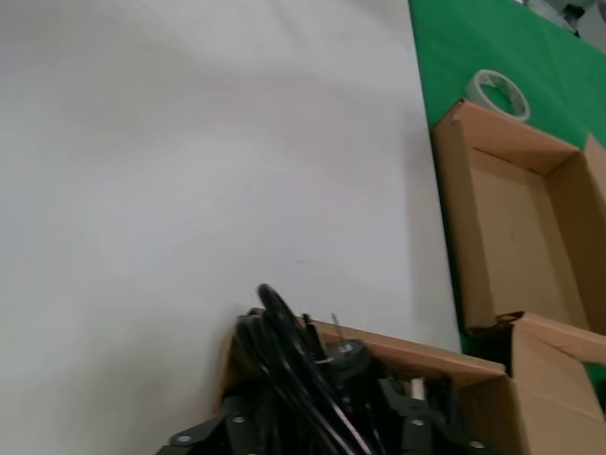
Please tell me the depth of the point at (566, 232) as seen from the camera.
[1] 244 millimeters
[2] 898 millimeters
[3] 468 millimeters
3
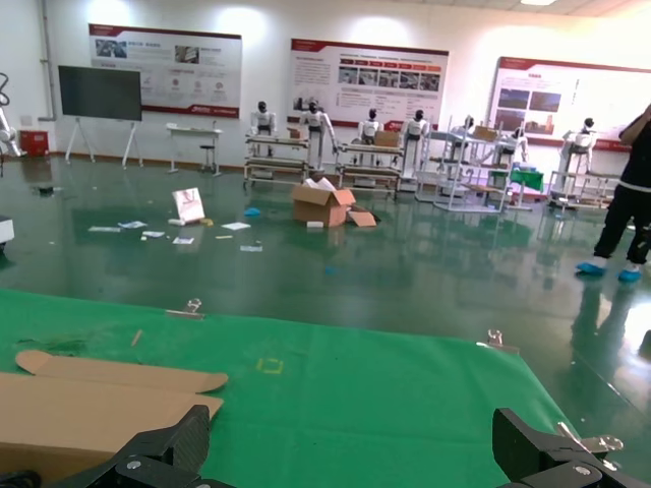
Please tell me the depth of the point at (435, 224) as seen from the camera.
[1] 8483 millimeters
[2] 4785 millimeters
2
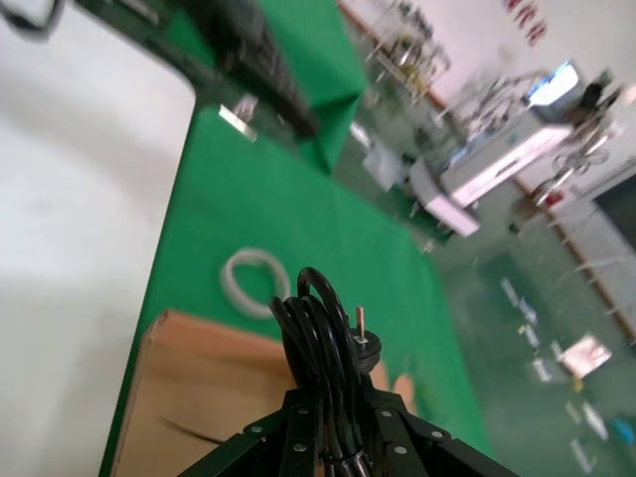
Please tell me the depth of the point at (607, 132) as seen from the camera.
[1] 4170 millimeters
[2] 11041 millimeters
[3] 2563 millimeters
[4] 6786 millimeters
3
